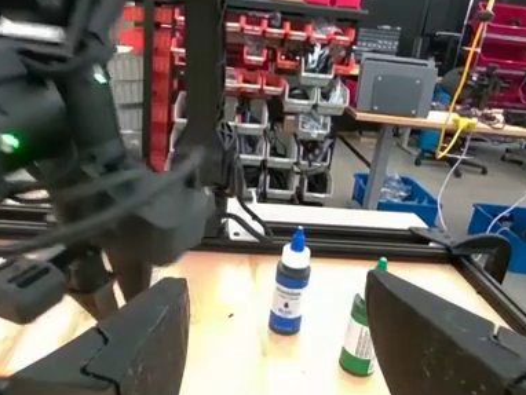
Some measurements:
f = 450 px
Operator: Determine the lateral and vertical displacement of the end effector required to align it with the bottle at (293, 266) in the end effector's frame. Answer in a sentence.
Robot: You'd move 1.7 inches to the right and 5.7 inches down.
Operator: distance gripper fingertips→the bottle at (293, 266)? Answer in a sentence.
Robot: It's 12.9 inches.
